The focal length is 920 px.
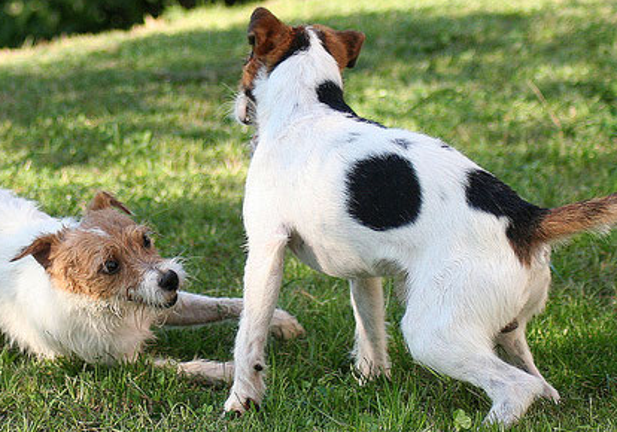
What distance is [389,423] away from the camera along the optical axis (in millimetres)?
3192

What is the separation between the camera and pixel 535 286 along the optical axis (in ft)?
10.3

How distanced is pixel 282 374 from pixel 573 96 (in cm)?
428

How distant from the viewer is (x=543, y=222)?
311 cm

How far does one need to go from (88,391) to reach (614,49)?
593cm

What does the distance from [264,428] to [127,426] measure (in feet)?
1.71

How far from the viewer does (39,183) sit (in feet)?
19.4

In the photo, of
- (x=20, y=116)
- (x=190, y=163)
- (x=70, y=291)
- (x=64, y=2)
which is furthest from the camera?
(x=64, y=2)

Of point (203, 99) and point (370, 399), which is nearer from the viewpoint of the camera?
point (370, 399)

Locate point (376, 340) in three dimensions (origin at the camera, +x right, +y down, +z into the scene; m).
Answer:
(0.27, 0.49, 3.69)

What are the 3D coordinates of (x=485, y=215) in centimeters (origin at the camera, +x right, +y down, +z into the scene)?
(57, 0, 307)

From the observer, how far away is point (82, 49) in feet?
33.3

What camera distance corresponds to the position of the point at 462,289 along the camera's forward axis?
9.79ft

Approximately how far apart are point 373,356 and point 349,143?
3.01ft

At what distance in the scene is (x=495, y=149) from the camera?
243 inches

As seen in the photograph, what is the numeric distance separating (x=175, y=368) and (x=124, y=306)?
0.34 m

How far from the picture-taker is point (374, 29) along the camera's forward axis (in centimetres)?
951

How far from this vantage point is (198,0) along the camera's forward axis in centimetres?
1470

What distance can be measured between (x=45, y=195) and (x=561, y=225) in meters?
3.56

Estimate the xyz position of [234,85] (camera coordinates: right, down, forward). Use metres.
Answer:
(-0.63, -1.12, 7.88)

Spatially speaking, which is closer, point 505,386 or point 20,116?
point 505,386

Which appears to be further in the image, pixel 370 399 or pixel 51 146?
pixel 51 146

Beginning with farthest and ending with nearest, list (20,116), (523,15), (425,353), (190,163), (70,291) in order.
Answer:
(523,15), (20,116), (190,163), (70,291), (425,353)
